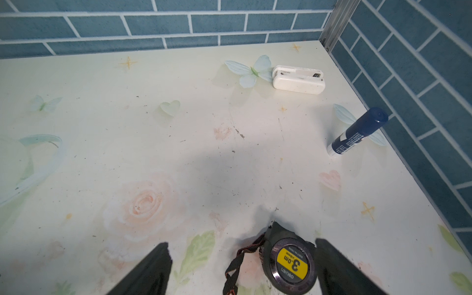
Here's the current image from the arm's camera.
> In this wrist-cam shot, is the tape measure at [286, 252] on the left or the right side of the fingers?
right
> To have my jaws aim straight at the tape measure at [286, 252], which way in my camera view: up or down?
down
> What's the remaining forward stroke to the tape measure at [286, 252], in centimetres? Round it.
~6 cm
